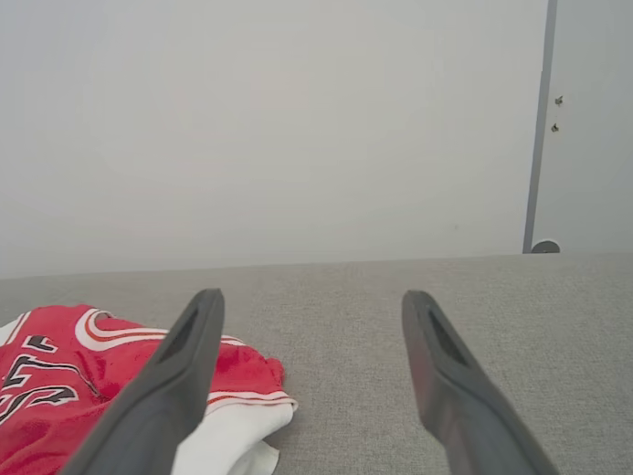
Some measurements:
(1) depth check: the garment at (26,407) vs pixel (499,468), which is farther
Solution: garment at (26,407)
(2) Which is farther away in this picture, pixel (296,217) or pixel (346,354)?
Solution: pixel (296,217)
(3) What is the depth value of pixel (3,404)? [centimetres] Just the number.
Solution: 26
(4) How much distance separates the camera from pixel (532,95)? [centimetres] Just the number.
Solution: 59
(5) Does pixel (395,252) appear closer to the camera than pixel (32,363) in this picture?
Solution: No.
